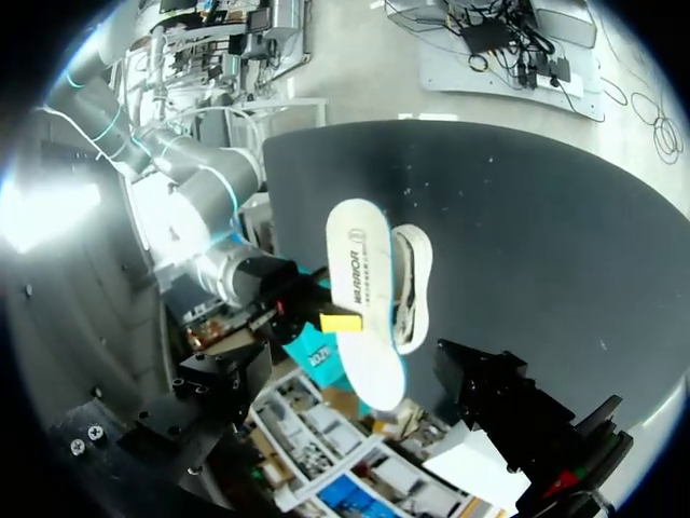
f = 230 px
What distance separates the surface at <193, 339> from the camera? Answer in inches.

I'd estimate 123.1 in.

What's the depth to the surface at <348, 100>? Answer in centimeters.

That's 115.0 cm.

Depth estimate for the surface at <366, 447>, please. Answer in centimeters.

Somewhere near 164.1 cm.

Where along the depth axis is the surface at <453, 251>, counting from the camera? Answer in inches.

I'd estimate 12.4 in.

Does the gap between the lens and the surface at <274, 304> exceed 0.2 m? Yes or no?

Yes

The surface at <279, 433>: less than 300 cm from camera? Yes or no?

Yes

